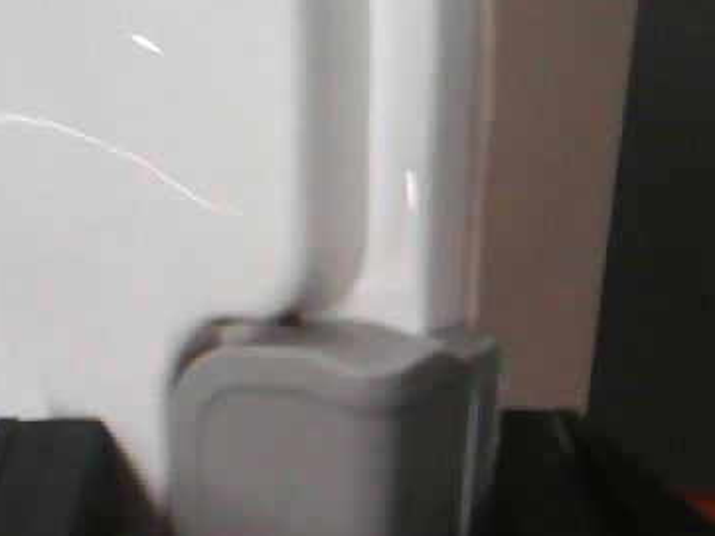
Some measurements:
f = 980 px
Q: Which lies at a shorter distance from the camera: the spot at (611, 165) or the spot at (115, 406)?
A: spot at (115, 406)
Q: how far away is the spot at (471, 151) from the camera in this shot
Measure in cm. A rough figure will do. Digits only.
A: 9
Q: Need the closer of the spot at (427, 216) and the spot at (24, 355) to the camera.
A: spot at (427, 216)
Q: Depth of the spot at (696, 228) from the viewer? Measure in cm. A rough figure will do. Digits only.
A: 37
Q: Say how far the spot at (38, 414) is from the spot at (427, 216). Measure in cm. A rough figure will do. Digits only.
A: 5
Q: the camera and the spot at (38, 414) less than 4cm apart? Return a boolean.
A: false
